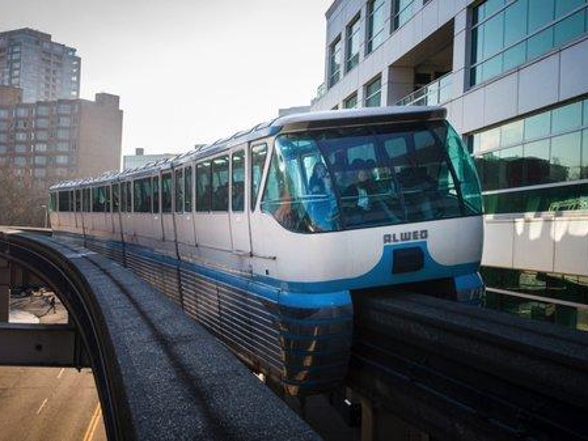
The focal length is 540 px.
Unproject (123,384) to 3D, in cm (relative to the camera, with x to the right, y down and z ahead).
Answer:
(-154, 148, 479)

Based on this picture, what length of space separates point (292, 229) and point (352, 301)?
1.24m

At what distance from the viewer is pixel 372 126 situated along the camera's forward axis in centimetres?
687

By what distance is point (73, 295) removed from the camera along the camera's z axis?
45.5 ft

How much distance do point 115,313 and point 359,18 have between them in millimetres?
18401

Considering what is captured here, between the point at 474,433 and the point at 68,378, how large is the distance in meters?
31.6

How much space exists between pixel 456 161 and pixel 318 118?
198cm

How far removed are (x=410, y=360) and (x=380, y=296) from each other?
1.14 meters

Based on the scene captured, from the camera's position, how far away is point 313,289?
6091mm

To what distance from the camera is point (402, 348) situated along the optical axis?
616 cm

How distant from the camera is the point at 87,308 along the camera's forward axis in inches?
420

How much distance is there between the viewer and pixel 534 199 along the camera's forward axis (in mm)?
12080

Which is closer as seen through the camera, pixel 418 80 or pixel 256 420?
pixel 256 420

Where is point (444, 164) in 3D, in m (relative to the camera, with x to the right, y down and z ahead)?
(1.96, -0.73, 7.06)

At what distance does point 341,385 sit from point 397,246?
1.90 m

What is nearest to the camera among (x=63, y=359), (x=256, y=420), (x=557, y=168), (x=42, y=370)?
(x=256, y=420)

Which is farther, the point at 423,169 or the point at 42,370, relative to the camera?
the point at 42,370

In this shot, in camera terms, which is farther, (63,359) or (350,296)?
(63,359)

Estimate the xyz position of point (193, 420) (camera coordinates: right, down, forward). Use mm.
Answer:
(-755, 1499, 3978)

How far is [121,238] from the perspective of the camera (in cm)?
1597

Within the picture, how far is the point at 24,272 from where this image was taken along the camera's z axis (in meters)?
29.2

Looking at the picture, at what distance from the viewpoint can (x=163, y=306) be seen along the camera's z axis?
856 cm

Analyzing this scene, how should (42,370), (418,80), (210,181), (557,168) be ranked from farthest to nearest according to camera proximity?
(42,370) > (418,80) > (557,168) > (210,181)
